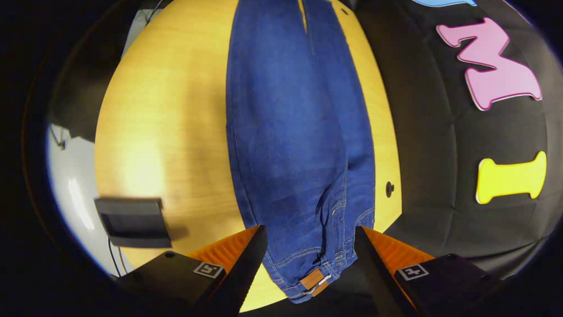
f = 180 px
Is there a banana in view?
No, there is no banana in view.
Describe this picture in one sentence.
A fisheye view shows a pair of blue jeans laid out on a yellowish wooden surface, with dark and orange gripper fingers at the bottom and colorful letters on a black area to the right.
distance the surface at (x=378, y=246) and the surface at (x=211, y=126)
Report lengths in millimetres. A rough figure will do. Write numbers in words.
Two hundred millimetres.
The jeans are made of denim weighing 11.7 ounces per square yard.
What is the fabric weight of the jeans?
11.7 ounces per square yard
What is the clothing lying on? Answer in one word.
Table
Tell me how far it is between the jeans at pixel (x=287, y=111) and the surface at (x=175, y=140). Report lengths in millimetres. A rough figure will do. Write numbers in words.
One hundred fifty-four millimetres.
